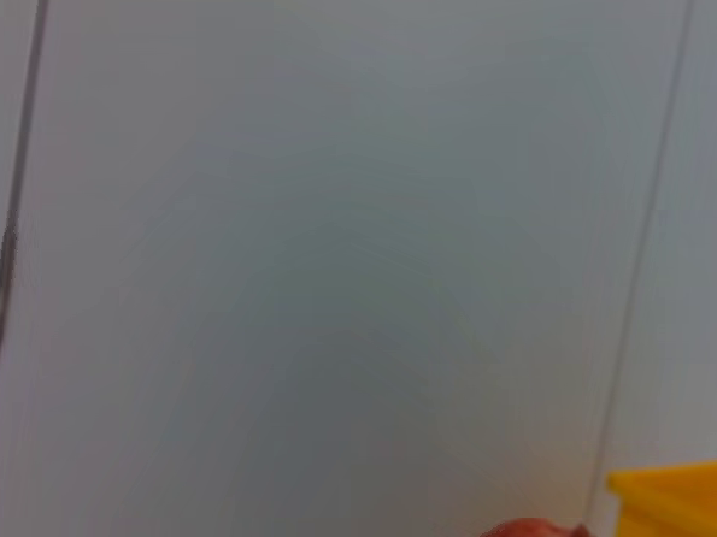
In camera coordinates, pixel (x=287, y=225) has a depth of 35.5 cm.
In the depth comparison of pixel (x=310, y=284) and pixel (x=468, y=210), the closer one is pixel (x=310, y=284).
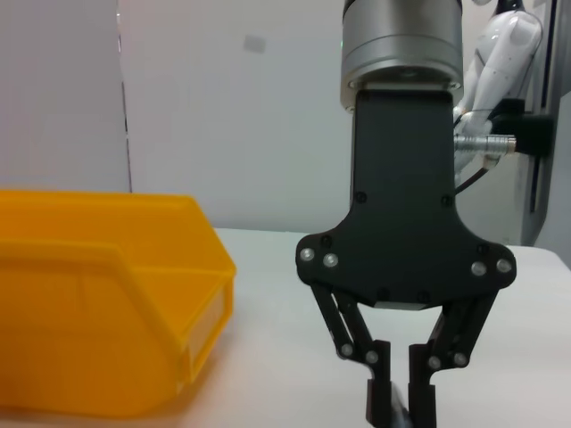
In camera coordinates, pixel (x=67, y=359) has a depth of 33.1 cm.
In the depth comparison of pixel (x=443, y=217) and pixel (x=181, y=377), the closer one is pixel (x=443, y=217).
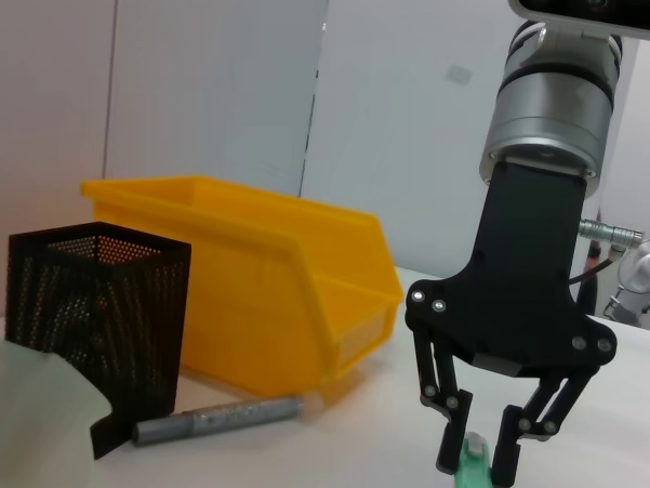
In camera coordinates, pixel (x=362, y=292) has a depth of 53.8 cm.
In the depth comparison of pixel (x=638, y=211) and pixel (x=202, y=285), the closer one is pixel (x=202, y=285).
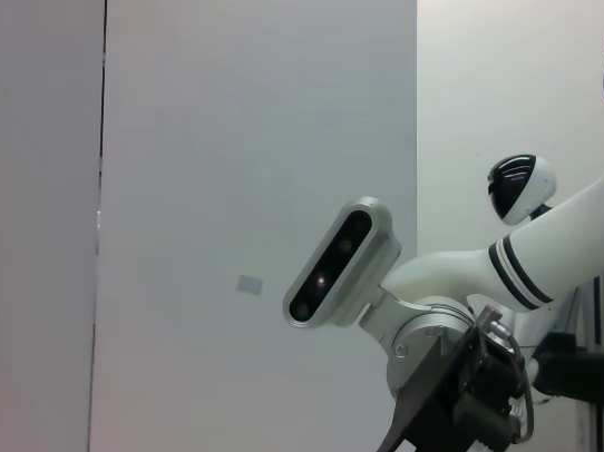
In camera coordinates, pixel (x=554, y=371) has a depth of 189.4 cm.
